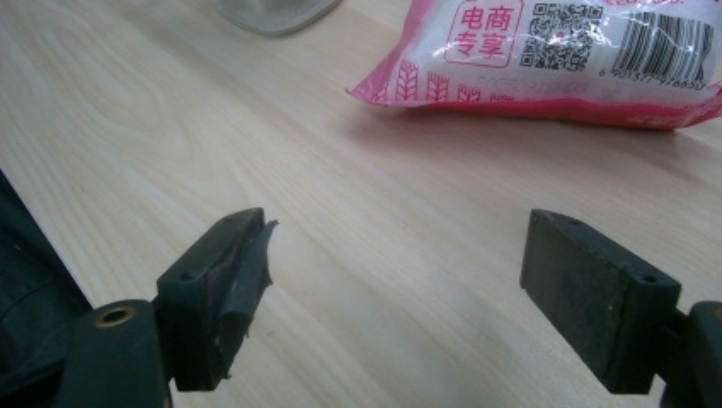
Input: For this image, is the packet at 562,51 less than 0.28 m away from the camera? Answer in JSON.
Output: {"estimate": true}
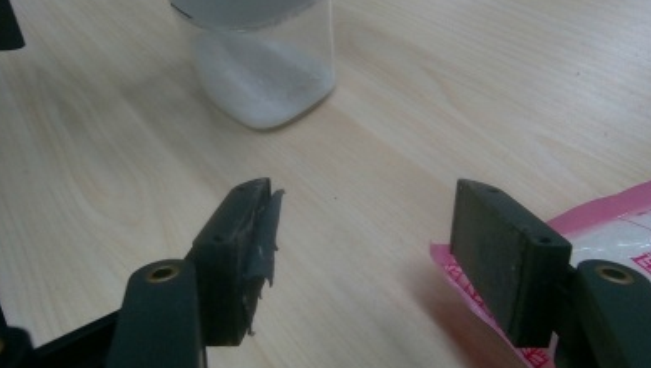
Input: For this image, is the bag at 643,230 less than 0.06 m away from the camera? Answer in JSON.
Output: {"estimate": false}
